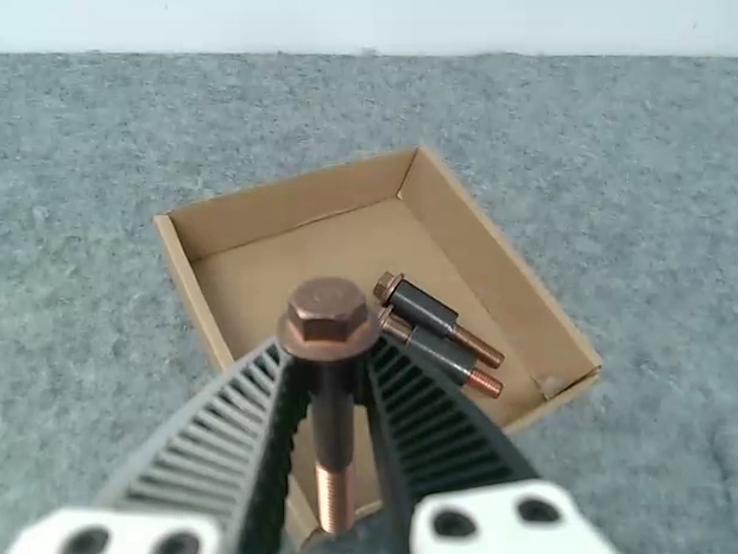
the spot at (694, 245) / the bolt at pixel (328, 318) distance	14 in
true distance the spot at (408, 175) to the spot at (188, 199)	5 in
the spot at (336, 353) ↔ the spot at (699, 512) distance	9 in
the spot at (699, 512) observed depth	10 in
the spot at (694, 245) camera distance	15 in
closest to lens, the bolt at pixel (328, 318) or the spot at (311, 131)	The bolt at pixel (328, 318)
